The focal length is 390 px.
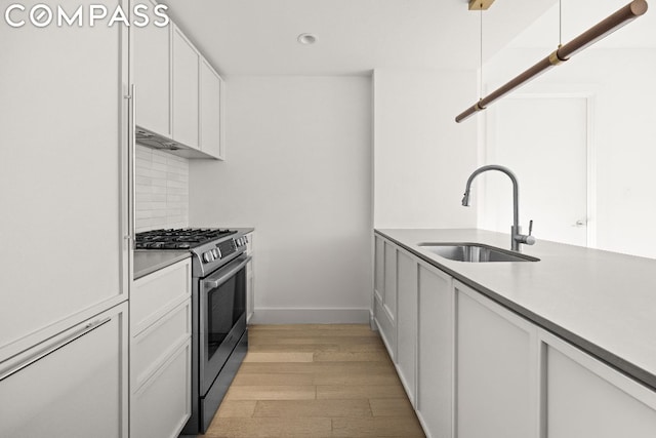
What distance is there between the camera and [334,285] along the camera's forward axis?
3.68 meters

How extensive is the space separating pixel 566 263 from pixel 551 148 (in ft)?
9.04

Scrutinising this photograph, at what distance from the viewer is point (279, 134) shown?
3.63m

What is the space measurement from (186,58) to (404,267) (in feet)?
6.51

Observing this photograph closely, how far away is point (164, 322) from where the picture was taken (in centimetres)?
158

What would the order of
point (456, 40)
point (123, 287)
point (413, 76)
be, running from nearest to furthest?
point (123, 287) → point (456, 40) → point (413, 76)

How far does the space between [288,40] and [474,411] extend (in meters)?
2.65

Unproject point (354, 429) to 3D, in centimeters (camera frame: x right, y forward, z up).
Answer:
(13, 193, -105)

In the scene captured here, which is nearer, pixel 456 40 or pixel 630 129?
pixel 456 40

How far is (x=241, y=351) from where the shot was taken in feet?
8.98

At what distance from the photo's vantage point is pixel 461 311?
4.26ft

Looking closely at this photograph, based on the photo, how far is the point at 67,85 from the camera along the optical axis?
3.29ft

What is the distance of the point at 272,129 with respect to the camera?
3.63 meters

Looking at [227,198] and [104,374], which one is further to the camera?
[227,198]

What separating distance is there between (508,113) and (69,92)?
367 cm

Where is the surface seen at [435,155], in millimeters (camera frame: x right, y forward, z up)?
(959, 3477, 569)

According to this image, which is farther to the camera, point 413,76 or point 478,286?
point 413,76

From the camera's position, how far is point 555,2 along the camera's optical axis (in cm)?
234

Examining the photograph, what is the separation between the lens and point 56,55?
97 centimetres

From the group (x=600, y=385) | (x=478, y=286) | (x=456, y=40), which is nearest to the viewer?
(x=600, y=385)

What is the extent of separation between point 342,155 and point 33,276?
297 cm

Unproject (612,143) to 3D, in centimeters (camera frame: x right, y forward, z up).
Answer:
(269, 367, 72)

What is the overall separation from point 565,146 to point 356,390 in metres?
3.03
